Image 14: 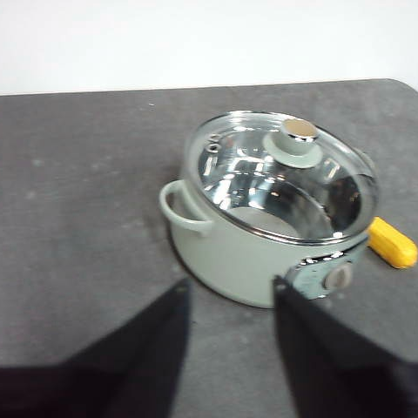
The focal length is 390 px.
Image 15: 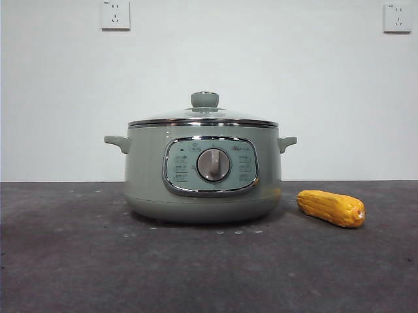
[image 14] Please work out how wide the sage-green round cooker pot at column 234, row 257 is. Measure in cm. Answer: Roughly 21.5 cm.
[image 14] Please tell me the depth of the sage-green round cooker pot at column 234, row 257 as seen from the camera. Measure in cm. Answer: Around 41.3 cm.
